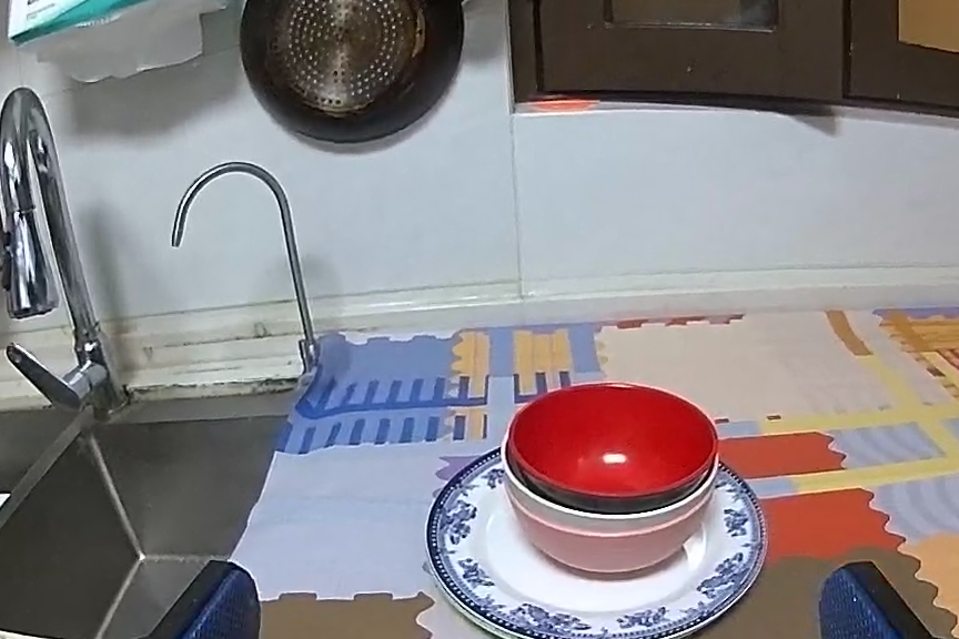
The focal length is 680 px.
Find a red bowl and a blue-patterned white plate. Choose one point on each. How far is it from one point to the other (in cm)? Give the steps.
Red bowl: at (599, 447), depth ≈ 43.0 cm
Blue-patterned white plate: at (506, 587), depth ≈ 38.5 cm
Gap across the image ≈ 9.7 cm
Depth gap = 43.0 - 38.5 = 4.5 cm
Straight-line distance = √(gap across the image² + depth gap²) = √(9.7² + 4.5²) = 10.7 cm
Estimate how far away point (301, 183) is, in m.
0.677
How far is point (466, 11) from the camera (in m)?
0.611
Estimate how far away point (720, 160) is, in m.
0.697
